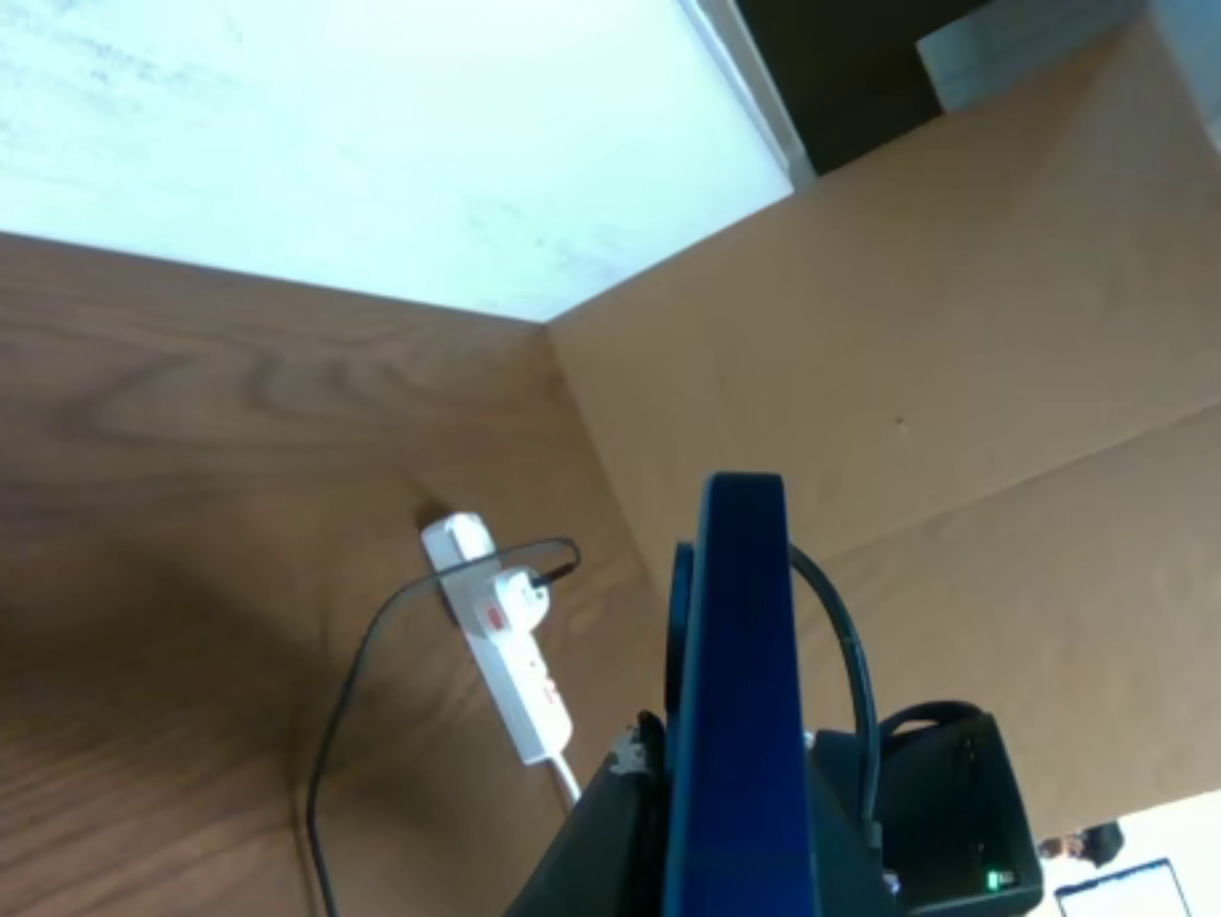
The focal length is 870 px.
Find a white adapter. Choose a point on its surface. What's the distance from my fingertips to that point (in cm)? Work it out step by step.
Where the fingertips would meet: pixel (710, 787), depth ≈ 9.5 cm
White adapter: pixel (502, 603), depth ≈ 64.8 cm
Ahead = object depth − fingertip depth = 64.8 − 9.5 = 55.3 cm
Right of the fingertips ≈ -16.1 cm
Down from the fingertips ≈ 5.8 cm
Total distance = √(ahead² + right² + down²) = √(55.3² + (-16.1)² + 5.8²) = 57.9 cm
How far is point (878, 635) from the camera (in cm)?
104.3
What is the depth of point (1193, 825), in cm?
349.2
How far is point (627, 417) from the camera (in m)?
1.081
